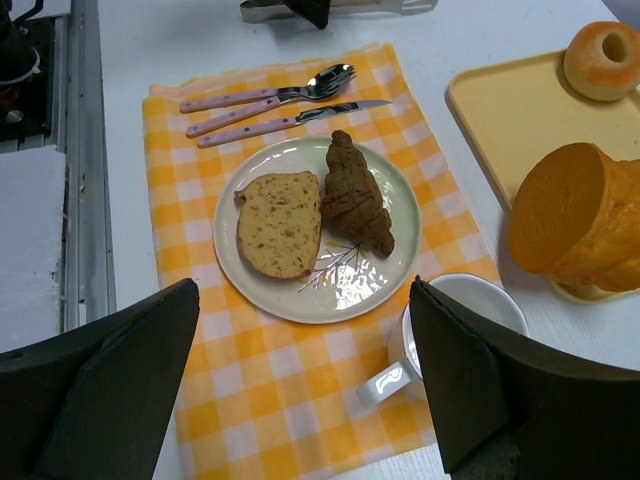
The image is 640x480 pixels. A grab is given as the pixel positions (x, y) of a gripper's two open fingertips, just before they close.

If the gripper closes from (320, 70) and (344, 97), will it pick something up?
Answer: Yes

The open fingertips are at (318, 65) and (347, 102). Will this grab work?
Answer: Yes

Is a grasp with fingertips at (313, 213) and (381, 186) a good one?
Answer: Yes

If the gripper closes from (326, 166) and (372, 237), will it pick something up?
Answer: No

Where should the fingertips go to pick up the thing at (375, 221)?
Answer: [[311, 215], [384, 184]]

